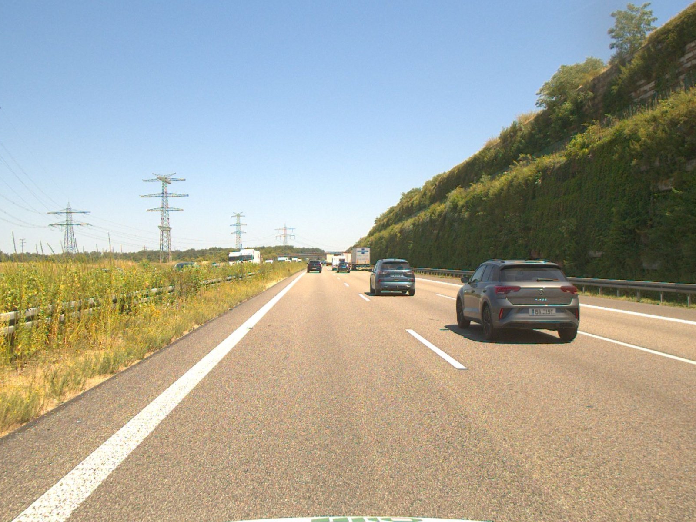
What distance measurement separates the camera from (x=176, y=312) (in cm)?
1634

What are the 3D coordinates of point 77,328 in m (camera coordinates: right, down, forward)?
(-4.62, 1.10, 11.90)

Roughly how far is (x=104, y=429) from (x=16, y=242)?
15.1 feet

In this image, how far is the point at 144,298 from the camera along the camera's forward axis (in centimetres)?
1567

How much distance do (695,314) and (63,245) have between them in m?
17.3

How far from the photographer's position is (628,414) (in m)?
7.19

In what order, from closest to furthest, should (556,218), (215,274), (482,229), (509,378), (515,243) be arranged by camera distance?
1. (509,378)
2. (215,274)
3. (556,218)
4. (515,243)
5. (482,229)

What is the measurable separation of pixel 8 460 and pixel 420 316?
15.4 metres

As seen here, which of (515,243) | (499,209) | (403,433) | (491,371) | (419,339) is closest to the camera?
(403,433)

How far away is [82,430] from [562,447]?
13.7 feet

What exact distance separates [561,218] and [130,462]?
4628cm

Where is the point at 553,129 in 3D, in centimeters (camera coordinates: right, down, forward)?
(1964, -1194, 6752)

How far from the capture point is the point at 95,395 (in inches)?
317

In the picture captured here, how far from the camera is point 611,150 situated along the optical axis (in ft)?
137

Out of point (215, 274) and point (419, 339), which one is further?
point (215, 274)

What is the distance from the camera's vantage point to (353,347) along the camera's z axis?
12757 millimetres

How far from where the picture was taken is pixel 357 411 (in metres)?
7.12

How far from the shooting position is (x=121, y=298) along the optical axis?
14.6 metres

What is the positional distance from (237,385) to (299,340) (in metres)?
5.10

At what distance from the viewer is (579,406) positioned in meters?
7.60

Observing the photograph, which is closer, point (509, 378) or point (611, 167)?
point (509, 378)

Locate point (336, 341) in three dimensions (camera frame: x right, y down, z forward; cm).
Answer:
(-22, 149, 1361)
